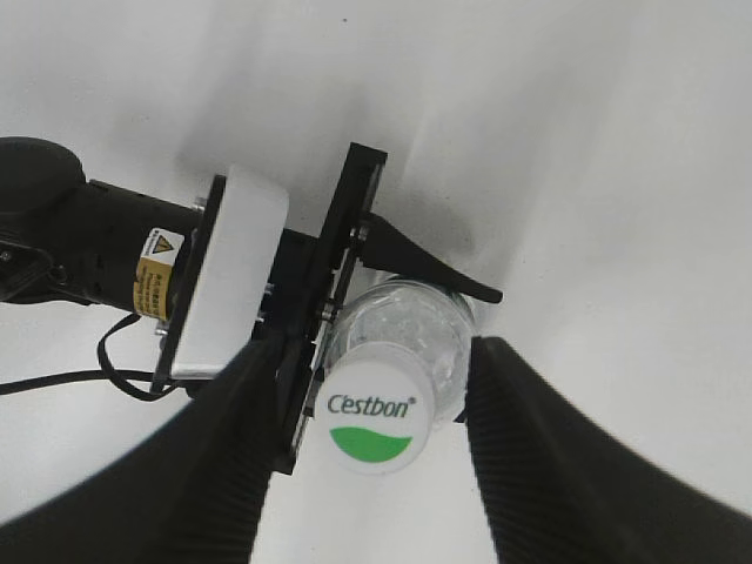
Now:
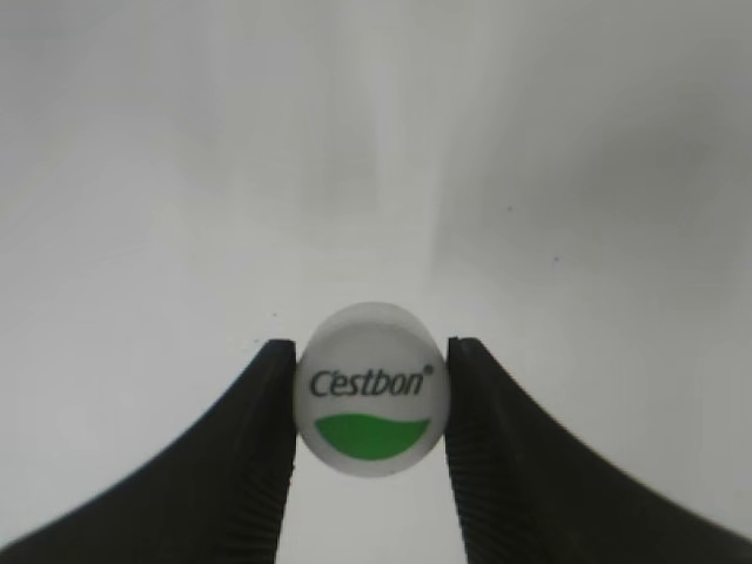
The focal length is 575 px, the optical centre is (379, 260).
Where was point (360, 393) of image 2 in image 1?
moved
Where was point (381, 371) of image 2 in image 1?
moved
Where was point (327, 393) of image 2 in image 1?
moved
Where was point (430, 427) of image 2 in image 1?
moved
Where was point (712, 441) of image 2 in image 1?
out of view
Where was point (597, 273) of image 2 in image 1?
out of view
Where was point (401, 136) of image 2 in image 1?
out of view
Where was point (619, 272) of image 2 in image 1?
out of view
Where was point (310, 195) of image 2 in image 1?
out of view
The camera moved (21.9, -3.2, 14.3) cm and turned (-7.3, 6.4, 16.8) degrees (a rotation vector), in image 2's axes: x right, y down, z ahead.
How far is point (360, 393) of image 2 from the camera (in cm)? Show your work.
In image 1: it moved, so can't triangulate
Depth by eye ≈ 10.5 cm
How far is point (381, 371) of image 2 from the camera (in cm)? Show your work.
In image 1: it moved, so can't triangulate
Depth by eye ≈ 10.5 cm
